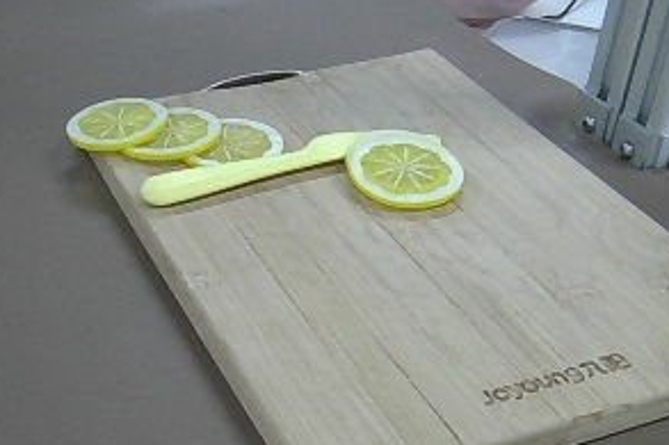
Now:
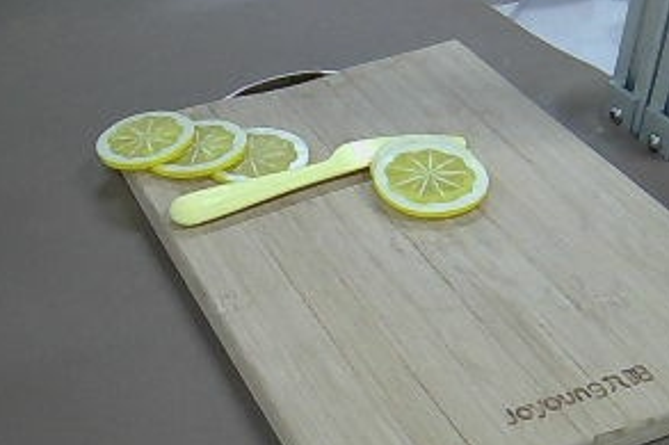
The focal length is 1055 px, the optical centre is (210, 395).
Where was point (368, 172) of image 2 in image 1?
[343, 163]
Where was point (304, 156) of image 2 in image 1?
[279, 145]
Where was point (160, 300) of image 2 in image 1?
[128, 278]
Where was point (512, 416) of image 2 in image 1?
[489, 397]
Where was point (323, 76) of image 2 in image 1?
[297, 75]
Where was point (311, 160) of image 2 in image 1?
[286, 150]
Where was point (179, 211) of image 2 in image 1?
[150, 191]
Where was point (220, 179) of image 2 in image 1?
[192, 163]
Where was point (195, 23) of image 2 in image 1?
[169, 24]
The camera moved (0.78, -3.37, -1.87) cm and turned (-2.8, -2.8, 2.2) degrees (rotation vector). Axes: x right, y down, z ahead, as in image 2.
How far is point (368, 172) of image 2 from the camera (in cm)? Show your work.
Same point in image 1: (343, 163)
Lens distortion: small
Without the rotation = (343, 163) rotated by (2.8, 2.8, -2.2) degrees = (387, 100)
Disparity in y = 100 − 172 = -72 px
Pixels from centre = 100 − 395 = -295 px
Depth = (focal length × move down − pixels from centre × move ahead) ÷ disparity = (1055 × (-3.37) − (-295) × (-1.87)) ÷ (-72) = (-3555.35 − 551.65) ÷ (-72) = -4107 ÷ (-72) = 57.0 cm
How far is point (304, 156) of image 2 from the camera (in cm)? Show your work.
Same point in image 1: (279, 145)
Lens distortion: small
Without the rotation = (279, 145) rotated by (2.8, 2.8, -2.2) degrees = (321, 85)
Disparity in y = 85 − 156 = -71 px
Pixels from centre = 85 − 395 = -310 px
Depth = (focal length × move down − pixels from centre × move ahead) ÷ disparity = (1055 × (-3.37) − (-310) × (-1.87)) ÷ (-71) = (-3555.35 − 579.7) ÷ (-71) = -4135.05 ÷ (-71) = 58.2 cm
